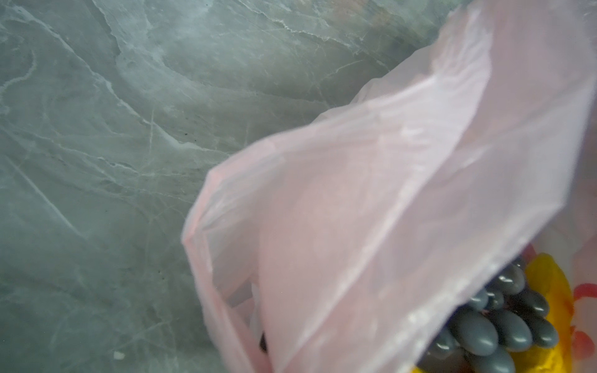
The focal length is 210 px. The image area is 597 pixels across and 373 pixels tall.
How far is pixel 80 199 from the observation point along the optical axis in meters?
0.130

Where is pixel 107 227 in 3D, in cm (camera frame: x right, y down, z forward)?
(-11.2, 2.3, 13.0)

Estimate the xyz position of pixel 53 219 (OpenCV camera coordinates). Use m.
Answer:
(-0.140, 0.017, 0.125)

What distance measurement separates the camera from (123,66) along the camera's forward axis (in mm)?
161

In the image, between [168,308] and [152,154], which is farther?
[152,154]

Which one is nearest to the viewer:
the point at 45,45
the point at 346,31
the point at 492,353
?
the point at 492,353

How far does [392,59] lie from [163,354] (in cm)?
31.8

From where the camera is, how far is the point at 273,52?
0.652 ft

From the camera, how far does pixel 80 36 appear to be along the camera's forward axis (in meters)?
0.159

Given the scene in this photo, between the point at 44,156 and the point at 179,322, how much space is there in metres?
0.130

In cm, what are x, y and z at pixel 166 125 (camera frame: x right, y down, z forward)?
(-9.0, -4.4, 15.6)

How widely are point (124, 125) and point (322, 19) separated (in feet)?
0.713

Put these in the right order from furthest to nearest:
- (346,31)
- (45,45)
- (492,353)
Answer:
(346,31) → (45,45) → (492,353)

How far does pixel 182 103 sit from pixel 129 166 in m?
0.058

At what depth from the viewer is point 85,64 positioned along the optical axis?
0.154 metres

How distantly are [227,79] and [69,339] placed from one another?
188 mm

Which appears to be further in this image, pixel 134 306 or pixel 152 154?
pixel 152 154

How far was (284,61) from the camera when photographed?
19.9cm

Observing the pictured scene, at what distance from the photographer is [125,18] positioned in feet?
0.566

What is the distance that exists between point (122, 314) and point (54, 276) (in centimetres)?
4.3

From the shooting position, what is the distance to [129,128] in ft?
0.490

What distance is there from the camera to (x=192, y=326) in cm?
12.6

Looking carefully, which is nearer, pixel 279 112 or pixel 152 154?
pixel 152 154
